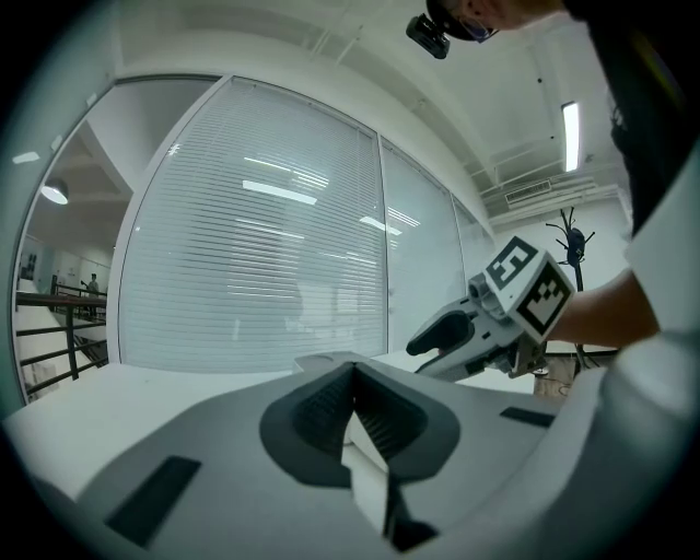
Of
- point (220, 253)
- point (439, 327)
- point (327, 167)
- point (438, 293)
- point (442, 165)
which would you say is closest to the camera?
point (439, 327)

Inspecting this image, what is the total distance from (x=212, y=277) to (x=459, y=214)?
7.376ft

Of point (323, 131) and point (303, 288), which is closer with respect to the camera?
point (303, 288)

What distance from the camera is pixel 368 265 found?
0.792 meters

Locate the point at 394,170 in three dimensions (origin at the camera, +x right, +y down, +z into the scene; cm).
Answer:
(32.0, -80.2, 104.7)

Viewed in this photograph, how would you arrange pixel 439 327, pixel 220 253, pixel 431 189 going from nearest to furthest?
1. pixel 439 327
2. pixel 220 253
3. pixel 431 189

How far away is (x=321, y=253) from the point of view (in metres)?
0.672

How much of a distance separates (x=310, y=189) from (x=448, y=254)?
1.217 metres

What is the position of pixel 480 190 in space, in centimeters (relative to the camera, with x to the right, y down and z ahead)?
(258.4, -177.7, 252.7)

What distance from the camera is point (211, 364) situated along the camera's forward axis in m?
0.402

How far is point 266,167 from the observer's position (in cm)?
57.6

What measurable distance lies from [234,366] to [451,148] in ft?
11.473

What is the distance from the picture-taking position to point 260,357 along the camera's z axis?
498mm

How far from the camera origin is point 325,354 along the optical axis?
460 millimetres

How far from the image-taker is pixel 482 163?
1896 millimetres

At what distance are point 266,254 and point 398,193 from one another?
36.54 inches

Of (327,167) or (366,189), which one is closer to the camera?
(327,167)

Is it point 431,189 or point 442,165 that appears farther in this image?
point 442,165

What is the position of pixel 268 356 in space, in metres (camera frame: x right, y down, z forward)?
(-0.286, 0.266, 0.514)

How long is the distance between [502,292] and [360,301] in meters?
0.639

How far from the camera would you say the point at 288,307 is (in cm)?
57.7

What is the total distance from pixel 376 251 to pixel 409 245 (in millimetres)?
289

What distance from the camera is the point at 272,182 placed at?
588 millimetres
